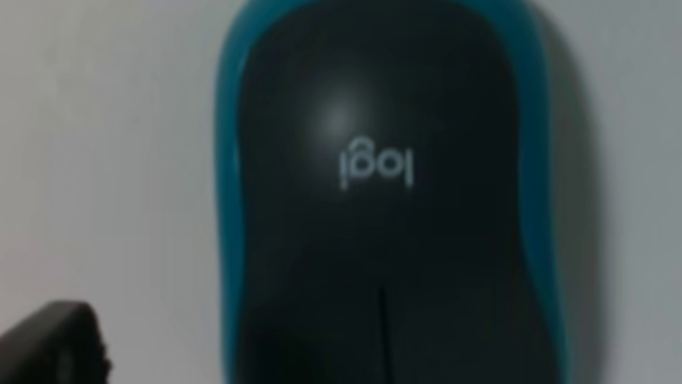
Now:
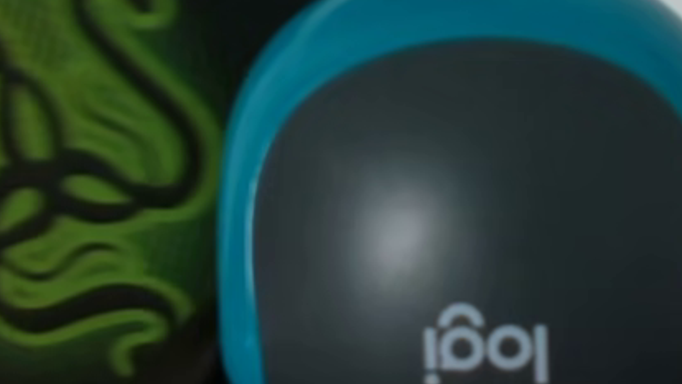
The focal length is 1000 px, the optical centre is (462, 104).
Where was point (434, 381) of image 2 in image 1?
moved
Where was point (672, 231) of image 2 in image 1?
moved
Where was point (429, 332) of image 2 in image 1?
moved
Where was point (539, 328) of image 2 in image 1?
moved
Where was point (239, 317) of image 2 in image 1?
moved
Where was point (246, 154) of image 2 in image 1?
moved
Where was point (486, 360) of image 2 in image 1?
moved
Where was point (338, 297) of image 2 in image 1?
moved
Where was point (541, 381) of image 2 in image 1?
moved
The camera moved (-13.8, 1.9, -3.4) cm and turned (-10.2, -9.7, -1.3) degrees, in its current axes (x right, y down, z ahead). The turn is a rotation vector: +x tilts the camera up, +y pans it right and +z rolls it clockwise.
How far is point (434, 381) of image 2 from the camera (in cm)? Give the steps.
Match in image 1: it moved, so can't triangulate
Depth by eye: about 9.3 cm
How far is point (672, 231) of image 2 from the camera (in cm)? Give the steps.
Match in image 1: it moved, so can't triangulate
Depth by eye: about 9.9 cm
